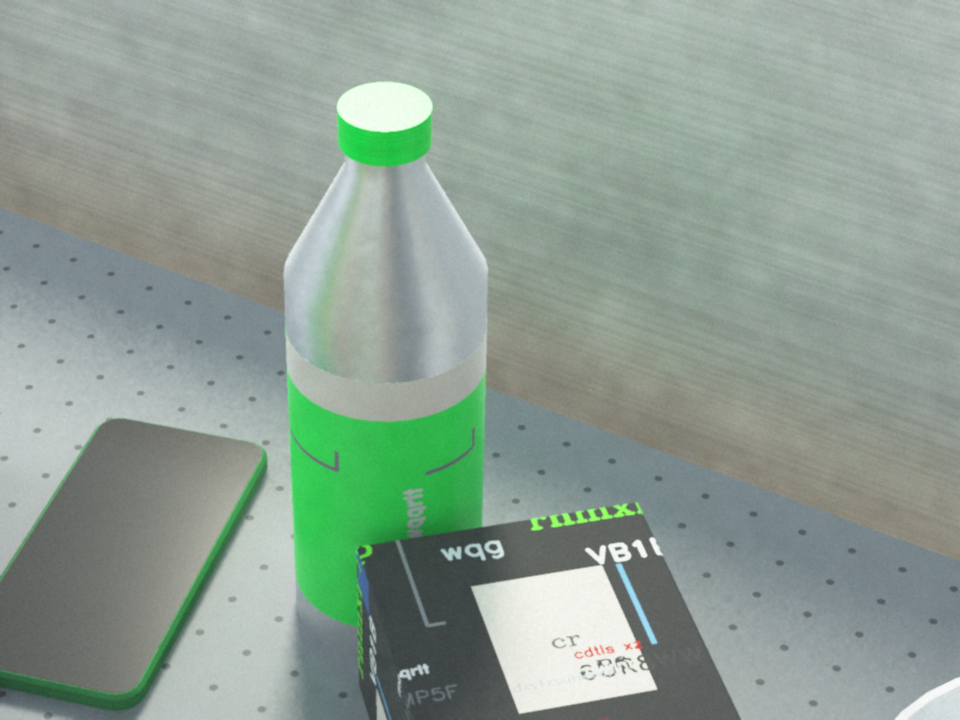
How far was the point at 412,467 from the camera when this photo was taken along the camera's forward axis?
818 mm

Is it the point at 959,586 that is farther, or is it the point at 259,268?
the point at 259,268

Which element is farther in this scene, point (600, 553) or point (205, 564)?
point (205, 564)

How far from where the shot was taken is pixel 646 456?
0.965 meters

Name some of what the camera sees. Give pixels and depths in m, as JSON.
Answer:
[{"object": "bottle", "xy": [381, 358], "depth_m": 0.789}]

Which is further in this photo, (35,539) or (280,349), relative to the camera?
(280,349)

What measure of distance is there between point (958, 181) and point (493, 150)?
20.7 cm

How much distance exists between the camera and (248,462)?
945mm

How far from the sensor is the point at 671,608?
0.797 m

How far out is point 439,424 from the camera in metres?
0.812

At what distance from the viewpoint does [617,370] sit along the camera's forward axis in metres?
1.051

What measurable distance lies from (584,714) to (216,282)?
0.452 m

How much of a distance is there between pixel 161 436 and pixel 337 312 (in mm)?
195

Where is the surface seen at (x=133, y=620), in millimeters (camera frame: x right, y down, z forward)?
(-124, 93, 873)

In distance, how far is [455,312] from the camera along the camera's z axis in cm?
79.0

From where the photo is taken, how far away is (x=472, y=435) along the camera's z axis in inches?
32.69

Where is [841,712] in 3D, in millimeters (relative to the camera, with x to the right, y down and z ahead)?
(127, 124, 853)

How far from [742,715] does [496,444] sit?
0.172 meters
